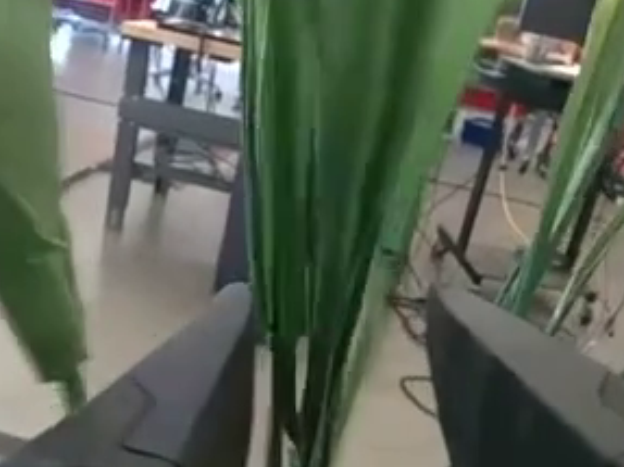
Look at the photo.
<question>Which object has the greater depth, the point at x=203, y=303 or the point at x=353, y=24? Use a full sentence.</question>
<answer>Of the two, the point at x=203, y=303 and the point at x=353, y=24, the farther is the point at x=203, y=303.</answer>
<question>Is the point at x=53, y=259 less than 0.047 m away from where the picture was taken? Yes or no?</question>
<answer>no</answer>
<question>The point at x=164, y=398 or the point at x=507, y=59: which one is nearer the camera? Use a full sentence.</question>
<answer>Depth-wise, of the point at x=164, y=398 and the point at x=507, y=59, the nearer is the point at x=164, y=398.</answer>
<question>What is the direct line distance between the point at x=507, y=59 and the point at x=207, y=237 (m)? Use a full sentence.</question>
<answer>The straight-line distance between the point at x=507, y=59 and the point at x=207, y=237 is 1.4 m.</answer>
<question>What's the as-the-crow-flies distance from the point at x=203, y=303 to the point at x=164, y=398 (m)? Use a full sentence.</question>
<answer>As the crow flies, the point at x=203, y=303 to the point at x=164, y=398 is 2.3 m.</answer>
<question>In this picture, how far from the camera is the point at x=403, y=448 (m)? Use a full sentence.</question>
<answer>From the lens, the point at x=403, y=448 is about 1.9 m away.</answer>
